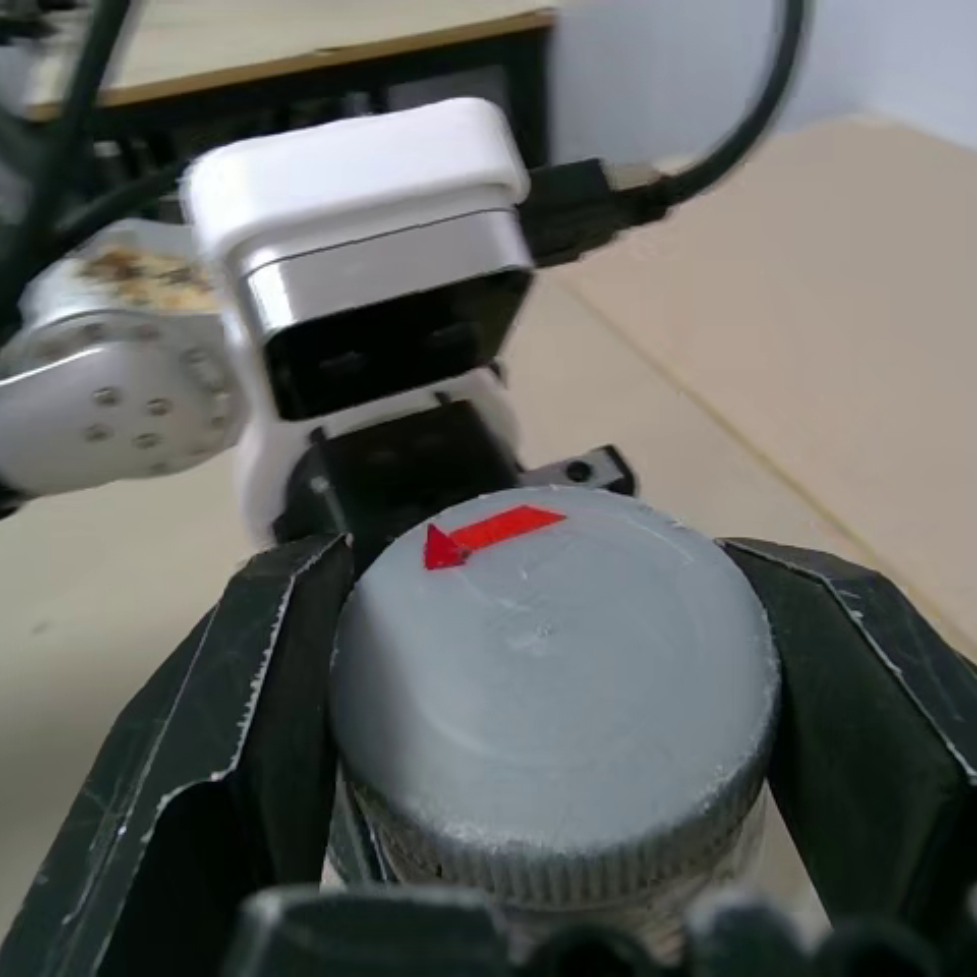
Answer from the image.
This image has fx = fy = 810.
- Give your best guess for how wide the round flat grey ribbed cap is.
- roughly 4.4 cm
